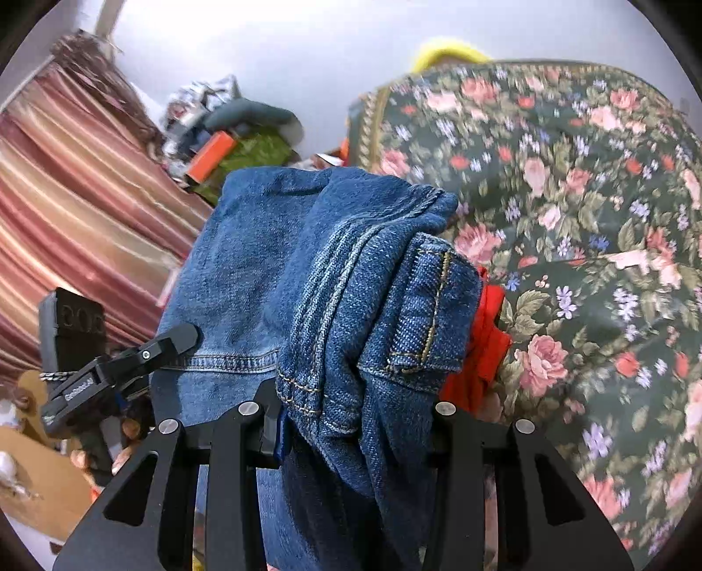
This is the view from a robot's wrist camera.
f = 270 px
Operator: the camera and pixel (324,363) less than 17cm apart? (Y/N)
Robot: Y
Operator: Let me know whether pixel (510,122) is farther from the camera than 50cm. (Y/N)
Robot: N
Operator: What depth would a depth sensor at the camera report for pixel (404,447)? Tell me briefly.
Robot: Roughly 6.7cm from the viewpoint.
